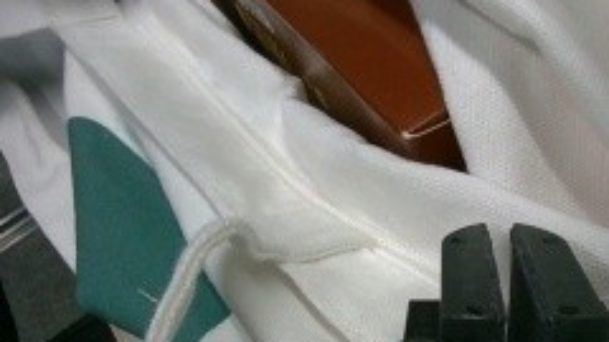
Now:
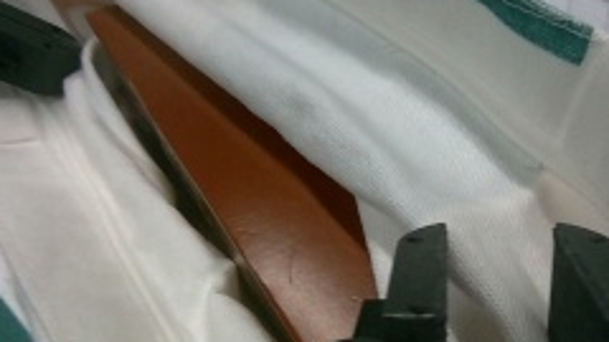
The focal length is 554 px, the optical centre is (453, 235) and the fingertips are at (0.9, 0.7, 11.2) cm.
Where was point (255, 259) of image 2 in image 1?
[327, 55]
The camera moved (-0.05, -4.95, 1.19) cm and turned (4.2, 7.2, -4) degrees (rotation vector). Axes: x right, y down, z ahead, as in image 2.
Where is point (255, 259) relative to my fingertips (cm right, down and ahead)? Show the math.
In image 1: (327, 55)
Lens distortion: small
With the camera's turn undone = (327, 55) rotated by (-4.2, -7.2, 4) degrees = (267, 83)
Shift in y = 83 - 259 = -176 px
Pixels from centre = 83 - 235 = -152 px
Depth = (focal length * move down - pixels from centre * move ahead) / shift = (554 * (-4.95) - (-152) * 1.19) / (-176) = (-2742.3 - (-180.88)) / (-176) = -2561.42 / (-176) = 14.6 cm
Right of the camera = (x - centre x) * depth / focal length = (255 - 453) * 14.6 / 554 = -5.2 cm
Down from the camera = (y - centre y) * depth / focal length = (259 - 235) * 14.6 / 554 = 0.6 cm
Offset = (right, down, depth) - fingertips = (-5.2, 0.6, 14.6) - (0.9, 0.7, 11.2) = (-6.1, -0.1, 3.4) cm
Would the fingertips close on that exact spot? no
